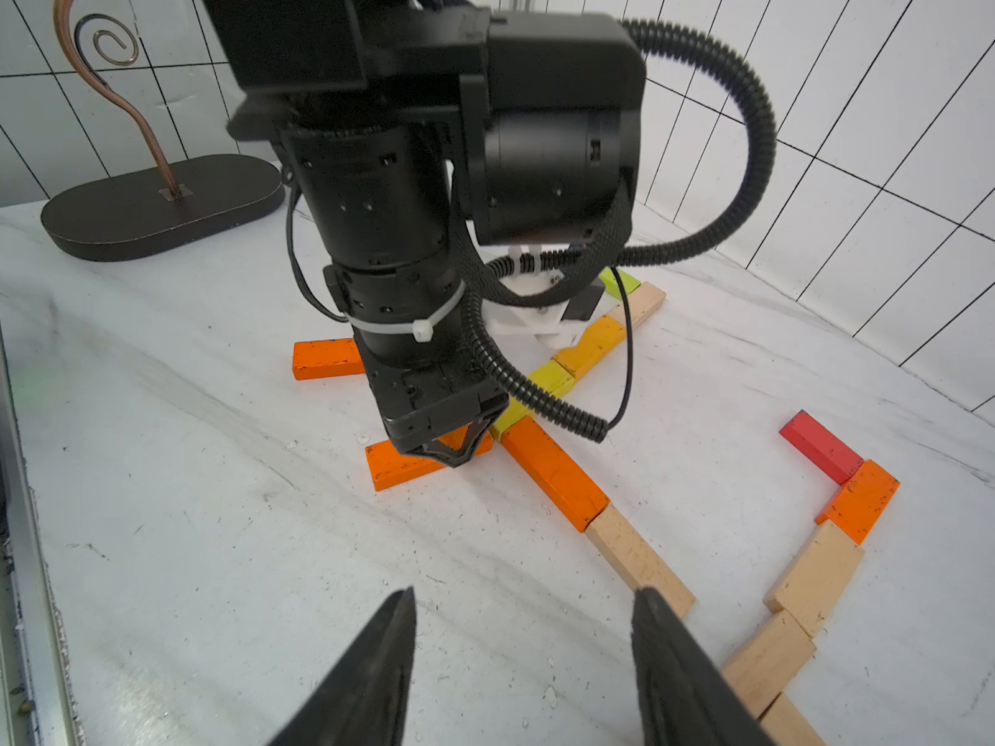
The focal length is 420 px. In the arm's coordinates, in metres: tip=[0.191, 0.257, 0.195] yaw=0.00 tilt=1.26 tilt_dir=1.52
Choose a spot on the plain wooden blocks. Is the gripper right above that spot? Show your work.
Plain wooden blocks: at (644, 567)
Spot straight below the gripper: (475, 732)
Offset right in the image ≈ 0.102 m
Offset up in the image ≈ 0.081 m
Image right, in the arm's axes = (cos(yaw), sin(yaw)) = (cos(0.00), sin(0.00)) = (1.000, 0.000)
Image up, in the arm's axes = (-sin(yaw), cos(yaw)) = (0.000, 1.000)
Move = offset right × image right + offset up × image up = 0.102 × (1.000, 0.000) + 0.081 × (0.000, 1.000) = (0.102, 0.081) m
Target = tip + move = (0.191, 0.257) + (0.102, 0.081) = (0.293, 0.338) m
Distance to move = √(0.102² + 0.081²) = 0.130 m
Lined up (within 0.02 m)? 0.130 ≥ 0.02, so no
